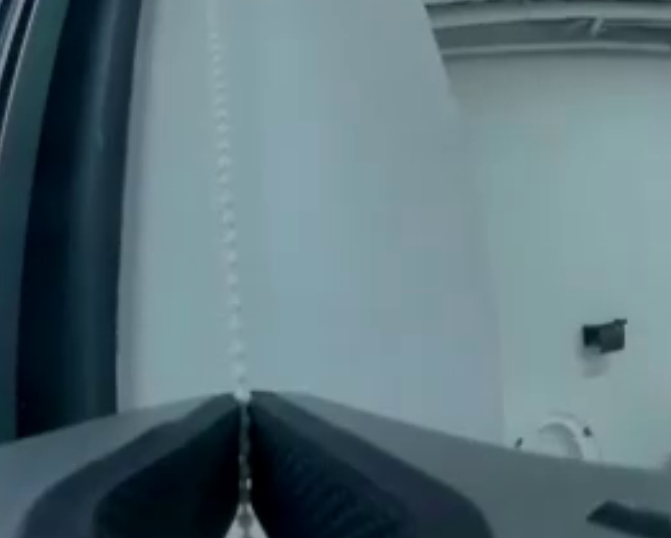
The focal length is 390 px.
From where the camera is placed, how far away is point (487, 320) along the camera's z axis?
0.222 meters

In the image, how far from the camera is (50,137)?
20.1 cm

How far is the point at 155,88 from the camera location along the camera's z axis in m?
0.248

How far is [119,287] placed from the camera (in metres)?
0.229

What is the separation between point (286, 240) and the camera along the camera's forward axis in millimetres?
231

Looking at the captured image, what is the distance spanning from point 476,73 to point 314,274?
211.4 cm

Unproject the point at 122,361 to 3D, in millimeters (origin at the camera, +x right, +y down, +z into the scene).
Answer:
(-133, 64, 223)

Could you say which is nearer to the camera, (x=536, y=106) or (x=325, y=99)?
(x=325, y=99)

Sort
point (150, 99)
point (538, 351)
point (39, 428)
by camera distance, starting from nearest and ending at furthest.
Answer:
1. point (39, 428)
2. point (150, 99)
3. point (538, 351)

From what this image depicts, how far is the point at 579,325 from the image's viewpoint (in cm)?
174.7

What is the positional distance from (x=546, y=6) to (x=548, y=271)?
4.181 ft

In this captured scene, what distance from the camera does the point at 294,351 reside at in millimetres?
223

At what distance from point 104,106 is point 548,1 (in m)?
2.210

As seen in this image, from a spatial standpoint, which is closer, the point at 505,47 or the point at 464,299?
the point at 464,299

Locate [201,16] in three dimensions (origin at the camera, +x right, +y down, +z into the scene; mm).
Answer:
(-99, -202, 254)

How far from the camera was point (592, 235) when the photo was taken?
5.959 ft

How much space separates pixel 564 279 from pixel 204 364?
1.931 meters

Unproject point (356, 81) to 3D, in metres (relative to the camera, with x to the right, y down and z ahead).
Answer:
(0.018, -0.123, 0.240)

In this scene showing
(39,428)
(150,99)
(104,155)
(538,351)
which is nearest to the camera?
(39,428)

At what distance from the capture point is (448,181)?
23.0cm

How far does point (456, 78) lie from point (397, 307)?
204.1 centimetres

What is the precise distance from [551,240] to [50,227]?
6.585 feet

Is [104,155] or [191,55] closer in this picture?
[104,155]
